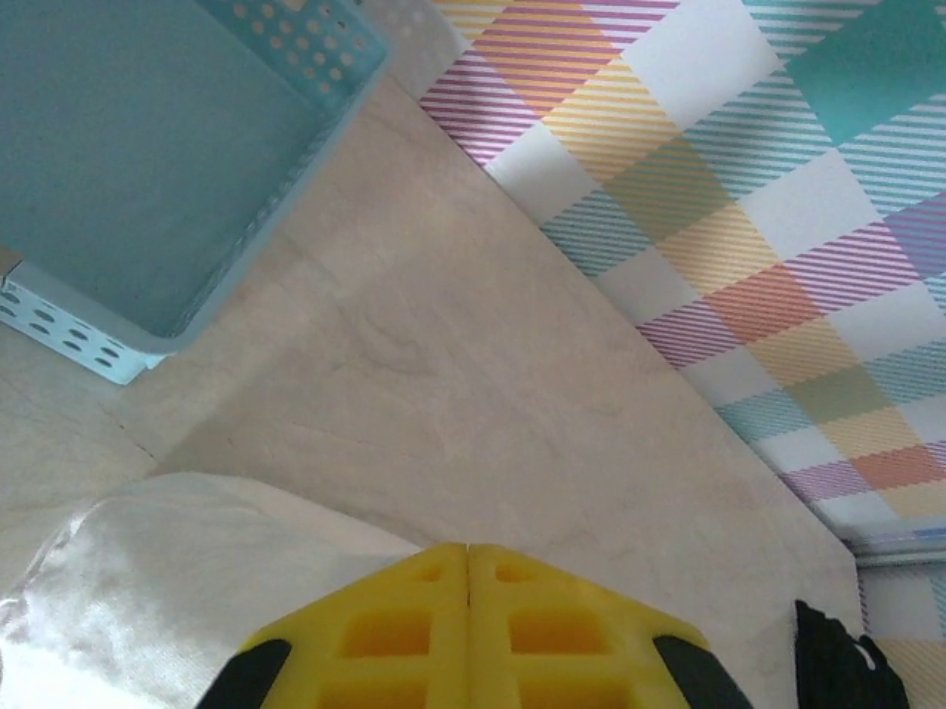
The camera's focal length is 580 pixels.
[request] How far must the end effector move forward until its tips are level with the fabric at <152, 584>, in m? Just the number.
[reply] 0.109
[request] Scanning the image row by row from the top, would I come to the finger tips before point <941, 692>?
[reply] yes
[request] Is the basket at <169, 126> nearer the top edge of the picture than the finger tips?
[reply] yes
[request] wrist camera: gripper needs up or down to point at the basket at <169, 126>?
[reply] up
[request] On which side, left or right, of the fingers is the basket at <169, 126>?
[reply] left
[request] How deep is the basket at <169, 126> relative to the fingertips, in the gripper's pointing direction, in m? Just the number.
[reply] 0.316
